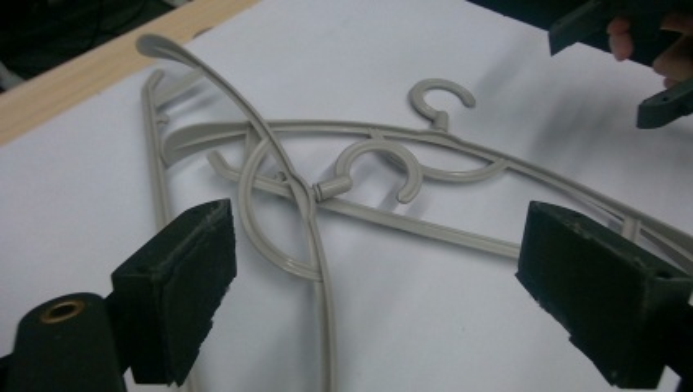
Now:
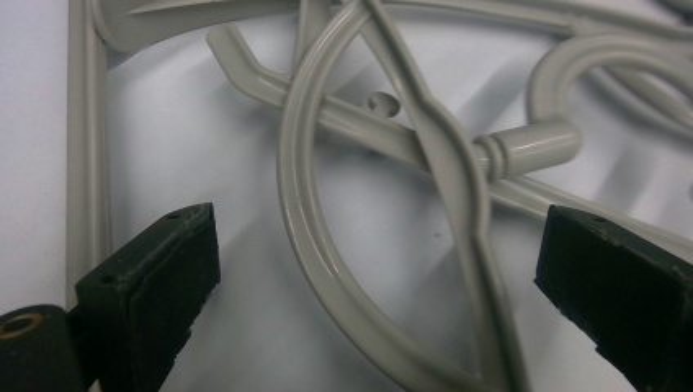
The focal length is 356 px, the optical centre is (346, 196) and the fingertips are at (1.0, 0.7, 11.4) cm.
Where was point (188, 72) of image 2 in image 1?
[198, 170]
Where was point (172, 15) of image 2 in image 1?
[192, 147]
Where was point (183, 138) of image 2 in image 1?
[198, 198]
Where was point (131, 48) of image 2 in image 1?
[174, 161]
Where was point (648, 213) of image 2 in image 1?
[401, 210]
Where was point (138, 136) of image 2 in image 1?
[178, 199]
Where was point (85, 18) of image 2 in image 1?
[156, 153]
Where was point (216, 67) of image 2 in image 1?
[210, 167]
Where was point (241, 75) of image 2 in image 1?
[221, 170]
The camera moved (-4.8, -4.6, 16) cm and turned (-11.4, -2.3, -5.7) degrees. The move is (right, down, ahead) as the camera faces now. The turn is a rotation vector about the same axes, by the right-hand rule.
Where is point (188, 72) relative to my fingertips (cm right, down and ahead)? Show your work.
Same point in image 1: (198, 170)
Lens distortion: small
Without the rotation = (198, 170) rotated by (11.4, 2.3, 5.7) degrees = (216, 83)
Parallax in x = 216 - 188 = 28 px
Pixels from centre = 216 - 346 = -130 px
Depth = (focal length × move right - pixels from centre × move ahead) / parallax = (356 × (-4.8) - (-130) × 16) / 28 = (-1708.8 - (-2080)) / 28 = 371.2 / 28 = 13.3 cm
Right of the camera = (x - centre x) × depth / focal length = (188 - 346) × 13.3 / 356 = -5.9 cm
Down from the camera = (y - centre y) × depth / focal length = (72 - 196) × 13.3 / 356 = -4.6 cm
Offset = (right, down, depth) - fingertips = (-5.9, -4.6, 13.3) - (1.0, 0.7, 11.4) = (-6.9, -5.3, 1.9) cm
Would the fingertips close on that exact spot? no
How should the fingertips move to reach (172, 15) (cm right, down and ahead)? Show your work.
Same point in image 1: (192, 147)
Lens distortion: small
Without the rotation = (192, 147) rotated by (11.4, 2.3, 5.7) degrees = (210, 58)
Parallax in y = 58 - 15 = 43 px
Pixels from centre = 58 - 196 = -138 px
Depth = (focal length × move down - pixels from centre × move ahead) / parallax = (356 × (-4.6) - (-138) × 16) / 43 = (-1637.6 - (-2208)) / 43 = 570.4 / 43 = 13.3 cm
Right of the camera = (x - centre x) × depth / focal length = (172 - 346) × 13.3 / 356 = -6.5 cm
Down from the camera = (y - centre y) × depth / focal length = (15 - 196) × 13.3 / 356 = -6.8 cm
Offset = (right, down, depth) - fingertips = (-6.5, -6.8, 13.3) - (1.0, 0.7, 11.4) = (-7.5, -7.5, 1.9) cm
Would the fingertips close on that exact spot? no
